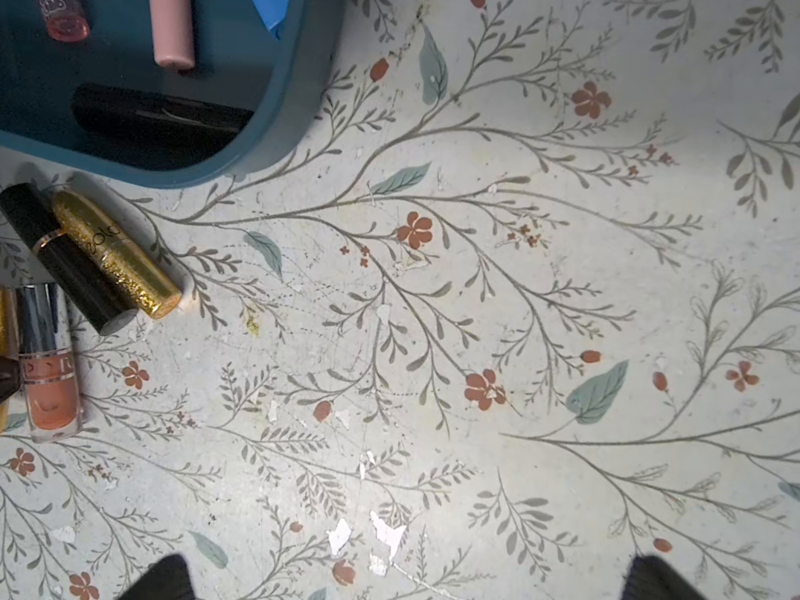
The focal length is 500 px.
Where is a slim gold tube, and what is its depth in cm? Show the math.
Pixel: (93, 230)
Edge pixels: (56, 192), (171, 310)
Apparent size = √((171 − 56)² + (310 − 192)²) = 165 px
Actual size ≈ 7.5 cm
Distance = focal length × actual size ÷ apparent size = 500 × 7.5 ÷ 165 = 22.7 cm
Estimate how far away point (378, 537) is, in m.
0.250
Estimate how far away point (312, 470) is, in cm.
25.2
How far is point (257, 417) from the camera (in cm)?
25.3
